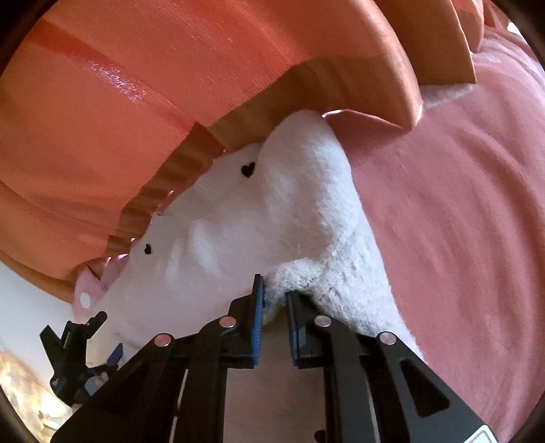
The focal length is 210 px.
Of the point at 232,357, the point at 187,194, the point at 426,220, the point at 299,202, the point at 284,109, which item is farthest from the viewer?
the point at 187,194

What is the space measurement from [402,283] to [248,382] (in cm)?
13.2

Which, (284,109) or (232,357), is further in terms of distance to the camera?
(284,109)

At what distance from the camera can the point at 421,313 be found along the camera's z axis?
9.2 cm

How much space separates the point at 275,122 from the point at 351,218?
18.6 cm

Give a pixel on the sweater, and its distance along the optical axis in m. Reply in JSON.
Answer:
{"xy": [255, 221], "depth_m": 0.202}

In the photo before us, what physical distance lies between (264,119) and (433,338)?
27.8 centimetres

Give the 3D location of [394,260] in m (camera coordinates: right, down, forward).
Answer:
(0.075, 0.022, 0.116)

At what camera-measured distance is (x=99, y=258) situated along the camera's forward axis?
0.472 metres

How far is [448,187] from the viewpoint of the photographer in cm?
10.8

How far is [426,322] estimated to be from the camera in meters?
0.087

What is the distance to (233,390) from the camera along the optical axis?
0.130 meters

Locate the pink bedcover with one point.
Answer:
(459, 221)

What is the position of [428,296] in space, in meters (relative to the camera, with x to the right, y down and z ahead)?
(0.088, 0.041, 0.094)

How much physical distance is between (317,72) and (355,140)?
80mm

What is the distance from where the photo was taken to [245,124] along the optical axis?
0.251 metres

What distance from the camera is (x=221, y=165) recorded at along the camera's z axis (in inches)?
11.76

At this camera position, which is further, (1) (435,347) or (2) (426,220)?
(2) (426,220)

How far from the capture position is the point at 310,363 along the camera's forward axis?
0.068 meters
